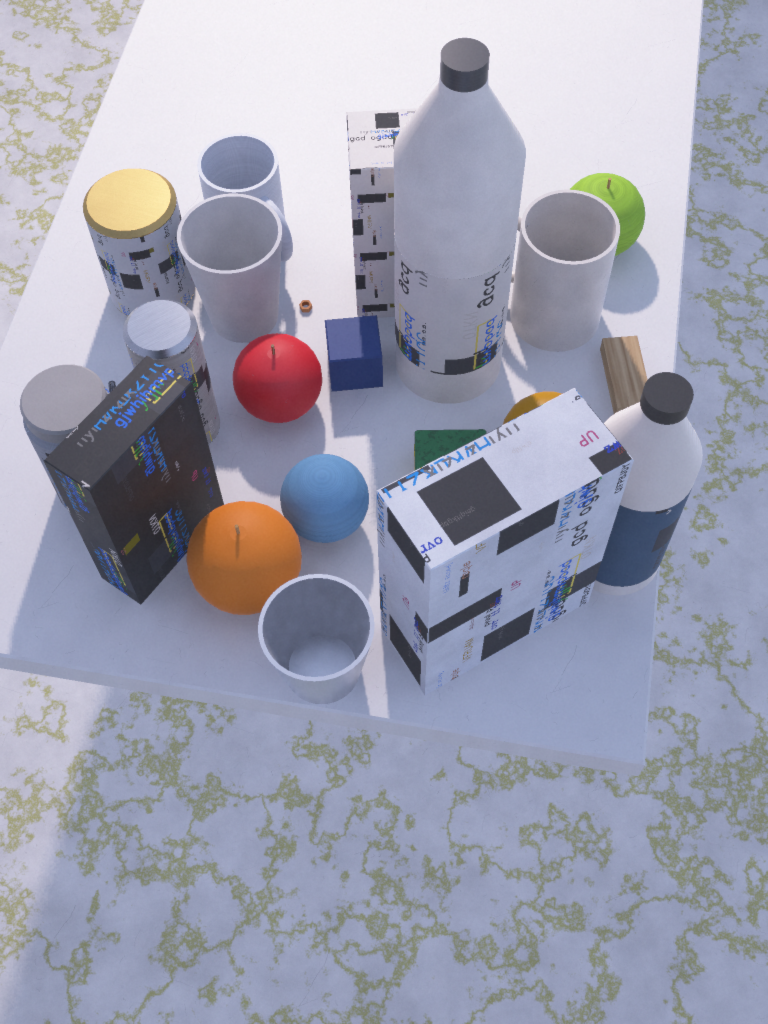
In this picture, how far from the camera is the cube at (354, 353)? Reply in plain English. The camera sees the cube at (354, 353) at a depth of 95.3 cm.
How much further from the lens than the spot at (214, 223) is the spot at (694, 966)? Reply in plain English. Relative to the camera, the spot at (694, 966) is deeper than the spot at (214, 223) by 42.5 cm.
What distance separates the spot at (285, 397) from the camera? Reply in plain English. In camera coordinates, the spot at (285, 397) has a depth of 92.6 cm.
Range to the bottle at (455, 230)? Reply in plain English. Relative to the camera, the bottle at (455, 230) sits at a depth of 80.2 cm.
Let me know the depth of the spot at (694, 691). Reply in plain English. The z-distance from the camera to the spot at (694, 691) is 156.2 cm.
